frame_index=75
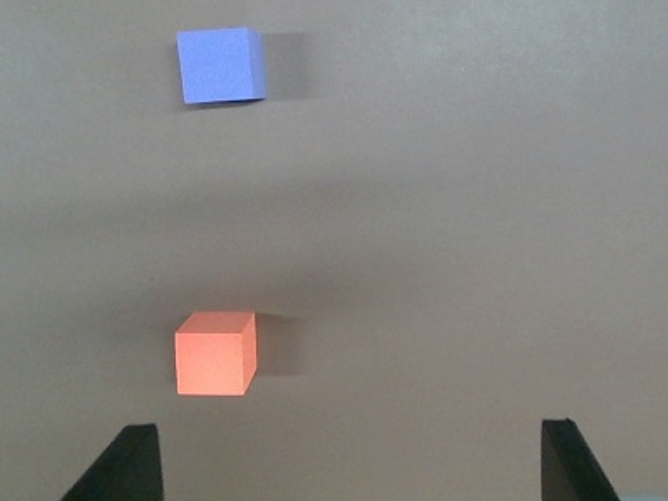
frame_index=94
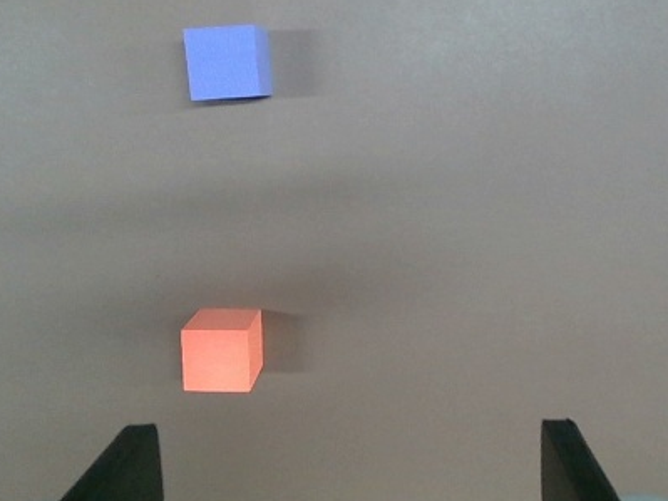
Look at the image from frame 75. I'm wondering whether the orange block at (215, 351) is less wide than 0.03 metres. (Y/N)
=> N
